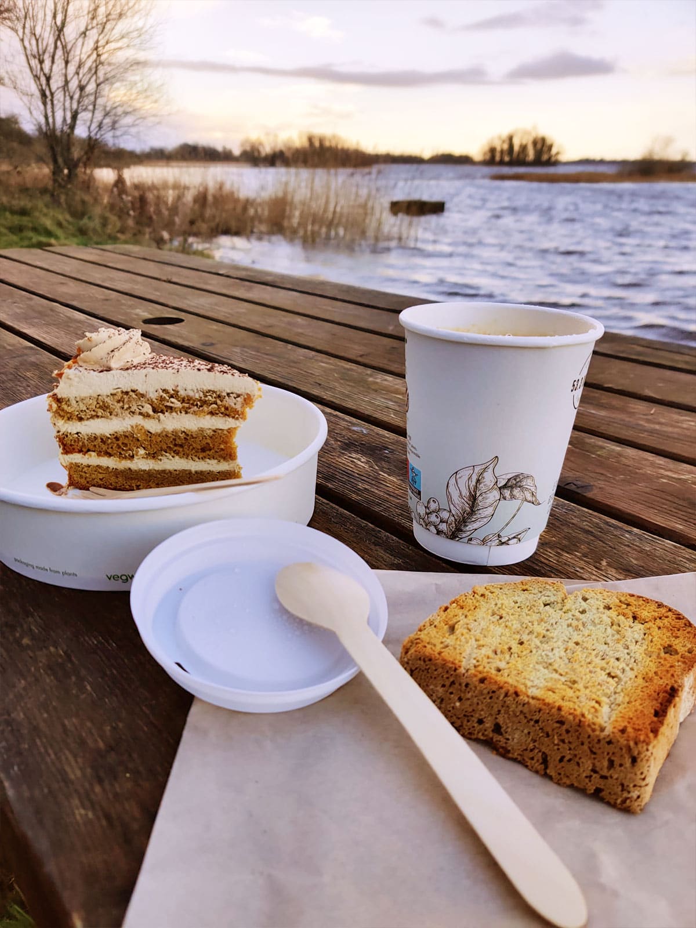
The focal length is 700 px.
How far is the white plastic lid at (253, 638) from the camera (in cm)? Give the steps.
Edges: (130, 611), (388, 611)
Actual span ~ 9.4 cm
Apparent span = 388 - 130 = 258 px
Depth = focal length * actual span / apparent span = 700 * 9.4 / 258 = 25.5 cm
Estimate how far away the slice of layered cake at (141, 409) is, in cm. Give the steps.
Edges: (47, 397), (259, 397)
Actual span ~ 11.7 cm
Apparent span = 259 - 47 = 212 px
Depth = focal length * actual span / apparent span = 700 * 11.7 / 212 = 38.6 cm
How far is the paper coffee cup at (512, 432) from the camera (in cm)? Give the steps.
Edges: (501, 302), (501, 566)
Actual span ~ 11.9 cm
Apparent span = 566 - 302 = 264 px
Depth = focal length * actual span / apparent span = 700 * 11.9 / 264 = 31.6 cm
